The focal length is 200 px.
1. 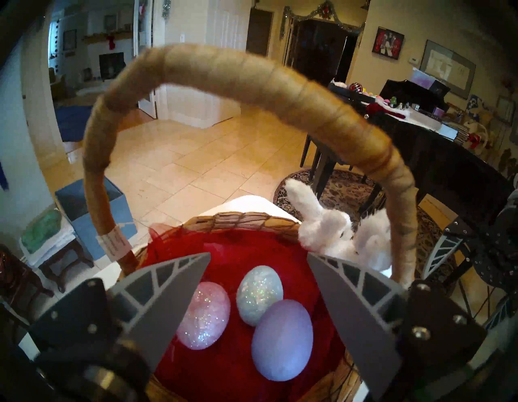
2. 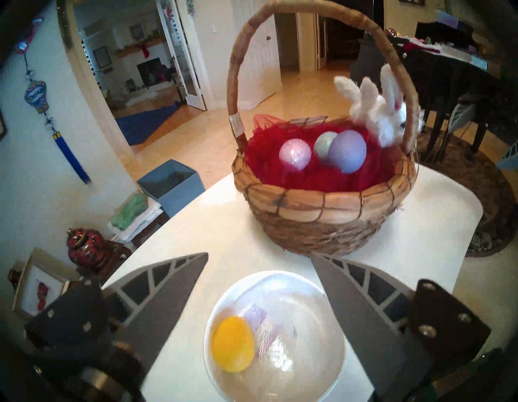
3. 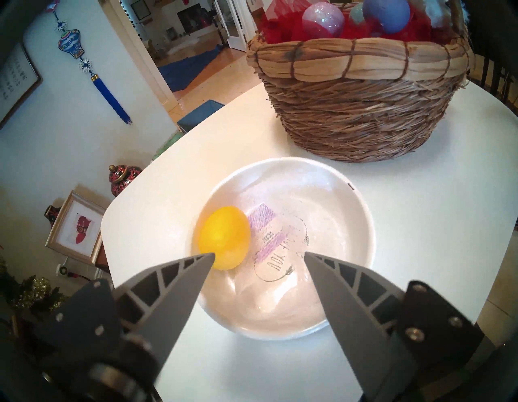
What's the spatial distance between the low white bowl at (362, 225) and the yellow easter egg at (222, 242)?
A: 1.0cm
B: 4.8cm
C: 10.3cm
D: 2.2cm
C: 10.3cm

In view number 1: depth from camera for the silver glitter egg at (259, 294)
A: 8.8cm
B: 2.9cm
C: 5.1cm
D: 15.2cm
D: 15.2cm

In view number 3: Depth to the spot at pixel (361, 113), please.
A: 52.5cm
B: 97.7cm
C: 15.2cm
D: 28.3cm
C: 15.2cm

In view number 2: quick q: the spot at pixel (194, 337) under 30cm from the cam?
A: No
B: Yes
B: Yes

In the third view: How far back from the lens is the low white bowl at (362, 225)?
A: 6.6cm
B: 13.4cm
B: 13.4cm

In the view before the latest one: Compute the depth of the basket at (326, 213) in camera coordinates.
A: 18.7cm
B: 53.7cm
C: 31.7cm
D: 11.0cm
A: 18.7cm

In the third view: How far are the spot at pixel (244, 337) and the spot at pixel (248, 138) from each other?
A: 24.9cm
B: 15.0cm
A: 24.9cm

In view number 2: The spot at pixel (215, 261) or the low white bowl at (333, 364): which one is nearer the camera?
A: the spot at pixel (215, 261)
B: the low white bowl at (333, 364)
B: the low white bowl at (333, 364)

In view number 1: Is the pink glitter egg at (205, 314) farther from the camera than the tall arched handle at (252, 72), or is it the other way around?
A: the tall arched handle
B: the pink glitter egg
B: the pink glitter egg

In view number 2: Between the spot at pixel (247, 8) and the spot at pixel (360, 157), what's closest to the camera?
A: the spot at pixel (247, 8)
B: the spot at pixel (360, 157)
B: the spot at pixel (360, 157)

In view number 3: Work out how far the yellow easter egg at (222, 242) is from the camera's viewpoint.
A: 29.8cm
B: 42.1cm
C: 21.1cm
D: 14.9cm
D: 14.9cm

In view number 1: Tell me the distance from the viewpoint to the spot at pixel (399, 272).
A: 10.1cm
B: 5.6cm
A: 10.1cm

